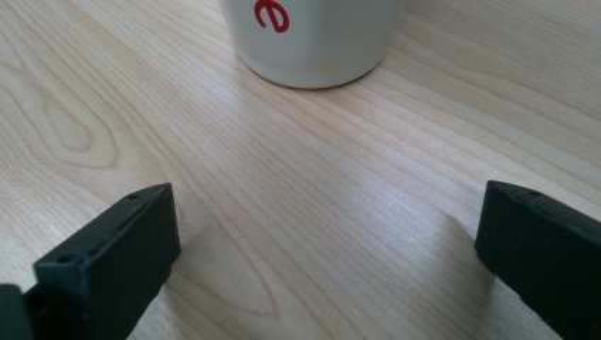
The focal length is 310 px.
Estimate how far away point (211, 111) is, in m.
0.116
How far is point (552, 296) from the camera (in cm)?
6.2
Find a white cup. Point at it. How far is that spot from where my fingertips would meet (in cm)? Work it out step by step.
Where the fingertips would meet: pixel (324, 187), depth ≈ 11.2 cm
White cup: pixel (312, 43), depth ≈ 9.9 cm
Ahead = object depth − fingertip depth = 9.9 − 11.2 = -1.3 cm
Right of the fingertips ≈ -0.5 cm
Down from the fingertips ≈ -4.7 cm
Total distance = √(ahead² + right² + down²) = √((-1.3)² + (-0.5)² + (-4.7)²) = 4.9 cm
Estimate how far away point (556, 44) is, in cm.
13.2
